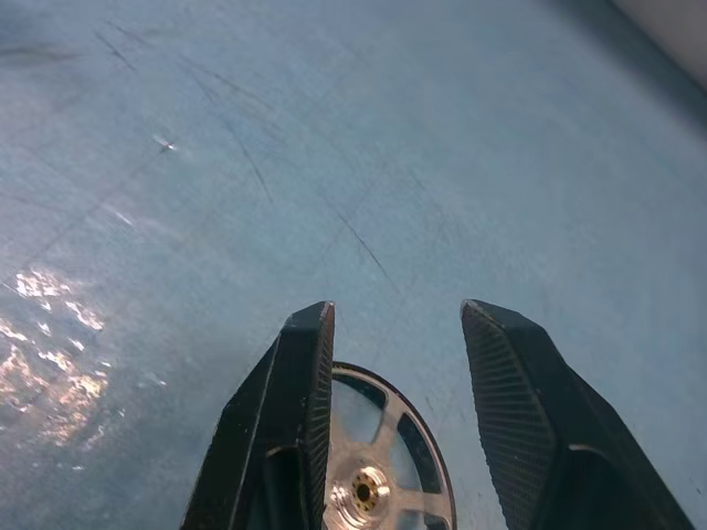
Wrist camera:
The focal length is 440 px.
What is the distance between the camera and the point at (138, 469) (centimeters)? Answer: Around 11.5 centimeters.
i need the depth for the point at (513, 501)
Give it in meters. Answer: Around 0.072 meters.
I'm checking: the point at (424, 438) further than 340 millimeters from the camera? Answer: no
